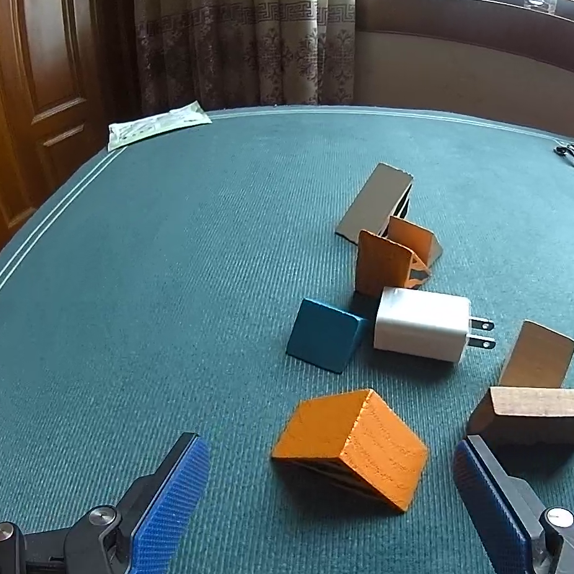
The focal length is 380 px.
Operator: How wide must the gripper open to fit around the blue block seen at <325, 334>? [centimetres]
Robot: I'd say 3.1 centimetres.
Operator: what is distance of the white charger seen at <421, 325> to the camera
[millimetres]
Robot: The depth is 165 millimetres.
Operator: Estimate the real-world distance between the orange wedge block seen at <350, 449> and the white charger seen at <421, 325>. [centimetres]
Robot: My estimate is 7.0 centimetres.
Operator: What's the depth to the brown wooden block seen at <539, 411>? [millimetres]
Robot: 127 millimetres.
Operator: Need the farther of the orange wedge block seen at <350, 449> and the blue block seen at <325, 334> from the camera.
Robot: That would be the blue block.
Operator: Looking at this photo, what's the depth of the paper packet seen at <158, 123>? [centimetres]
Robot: Somewhere near 43.5 centimetres.
